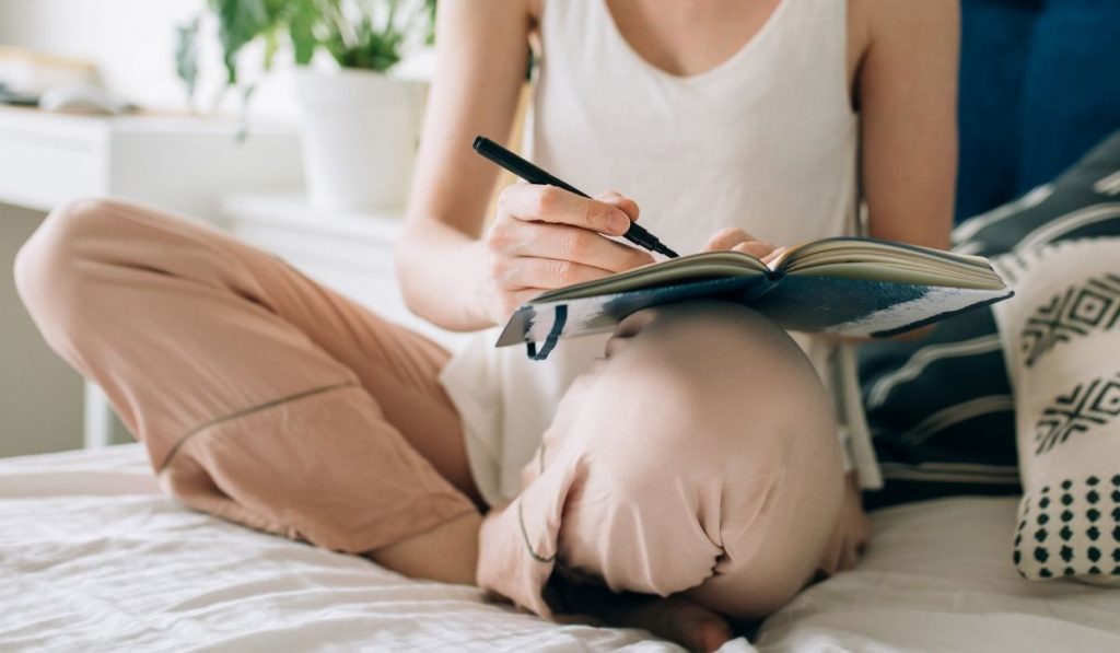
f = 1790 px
**Is the black pen or the white plant pot the nearer one?**
The black pen, by the look of it.

**Can you tell me which is farther away, the spot at column 259, row 464 or the dark blue notebook cover @ column 766, row 298?**
The spot at column 259, row 464 sits farther back.

**The spot at column 918, row 12 vs the open notebook, which is nearer the lens?**
The closer one is the open notebook.

**I want to know how far the spot at column 722, row 119 is from the camera. Use feet.**
The spot at column 722, row 119 sits about 4.3 ft away.

**the depth at the spot at column 594, row 141 (feet)?**
It's 4.3 ft away.

